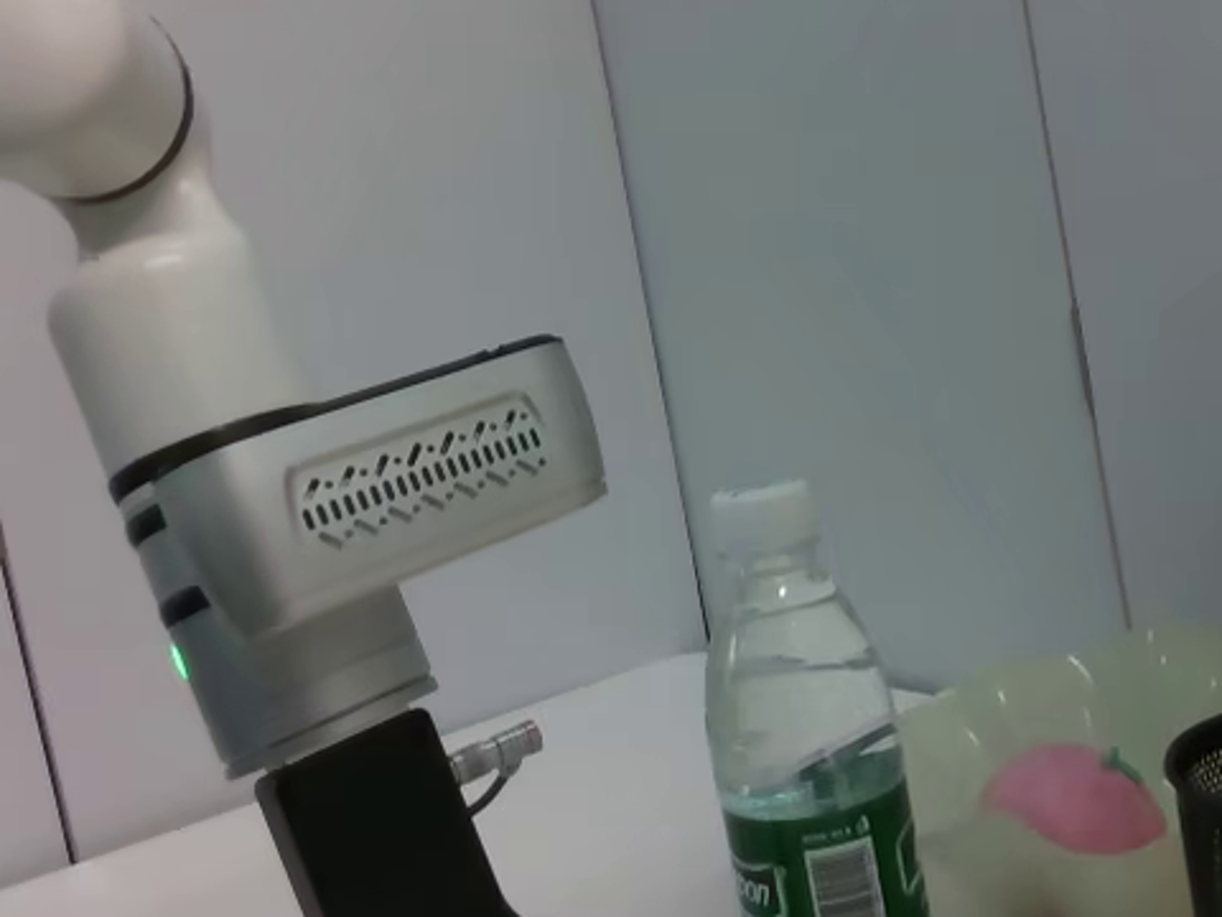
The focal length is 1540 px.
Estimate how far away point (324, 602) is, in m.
0.393
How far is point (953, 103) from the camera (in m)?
0.745
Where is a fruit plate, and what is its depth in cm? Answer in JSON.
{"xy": [1037, 760], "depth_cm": 54.0}
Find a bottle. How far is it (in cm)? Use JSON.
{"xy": [798, 699], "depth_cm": 46.7}
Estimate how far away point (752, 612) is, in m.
0.475
